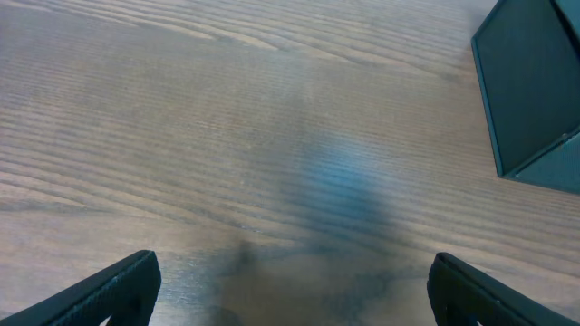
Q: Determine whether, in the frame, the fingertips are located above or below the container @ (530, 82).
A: The fingertips appear below the container @ (530, 82) in the frame.
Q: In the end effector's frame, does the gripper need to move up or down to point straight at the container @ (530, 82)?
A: Move the gripper up.
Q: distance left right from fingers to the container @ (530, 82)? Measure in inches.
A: 7.0 in right, more or less.
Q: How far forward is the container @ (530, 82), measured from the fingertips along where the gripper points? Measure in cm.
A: Something like 15.1 cm.
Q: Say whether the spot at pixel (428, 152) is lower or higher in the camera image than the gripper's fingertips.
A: In the camera image, the spot at pixel (428, 152) appears higher than the gripper's fingertips.
